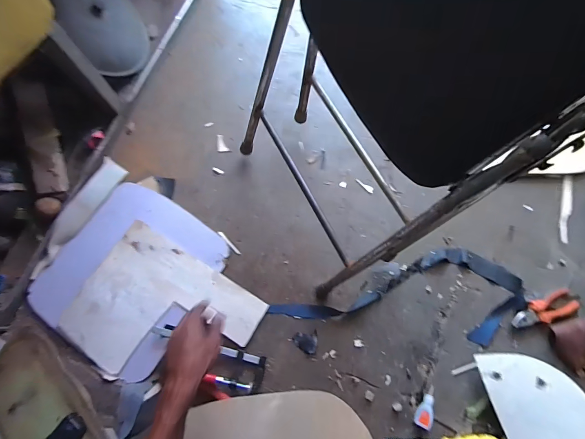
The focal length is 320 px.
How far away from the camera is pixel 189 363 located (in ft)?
1.544

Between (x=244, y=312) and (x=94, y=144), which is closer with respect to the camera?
(x=244, y=312)

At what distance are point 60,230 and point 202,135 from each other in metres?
0.411

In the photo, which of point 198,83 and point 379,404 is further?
point 198,83

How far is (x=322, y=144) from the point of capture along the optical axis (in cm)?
86.7

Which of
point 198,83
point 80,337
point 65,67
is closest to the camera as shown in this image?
point 80,337

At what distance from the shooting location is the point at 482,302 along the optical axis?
2.341 ft

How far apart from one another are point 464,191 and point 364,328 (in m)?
0.450

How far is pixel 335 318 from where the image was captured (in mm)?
715

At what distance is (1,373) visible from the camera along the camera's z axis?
2.150 feet

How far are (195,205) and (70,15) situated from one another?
53.0cm

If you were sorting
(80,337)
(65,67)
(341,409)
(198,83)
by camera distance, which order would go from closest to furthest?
(341,409) → (80,337) → (65,67) → (198,83)

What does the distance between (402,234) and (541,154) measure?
0.652 feet

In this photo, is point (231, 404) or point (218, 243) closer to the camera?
point (231, 404)

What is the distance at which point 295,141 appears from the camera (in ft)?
2.829

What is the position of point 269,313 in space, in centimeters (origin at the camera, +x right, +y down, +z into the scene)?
(-5.0, 21.0, 71.6)

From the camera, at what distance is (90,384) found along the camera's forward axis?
658 millimetres

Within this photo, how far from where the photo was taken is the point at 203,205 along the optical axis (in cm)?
80.5

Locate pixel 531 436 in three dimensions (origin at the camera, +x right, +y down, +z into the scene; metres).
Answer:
(0.443, 0.402, 0.595)

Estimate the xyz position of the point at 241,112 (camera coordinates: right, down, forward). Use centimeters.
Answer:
(-14.2, -30.0, 90.0)

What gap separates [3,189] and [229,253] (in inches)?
20.05

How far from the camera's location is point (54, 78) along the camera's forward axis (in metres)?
0.771

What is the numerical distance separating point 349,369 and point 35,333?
2.234ft
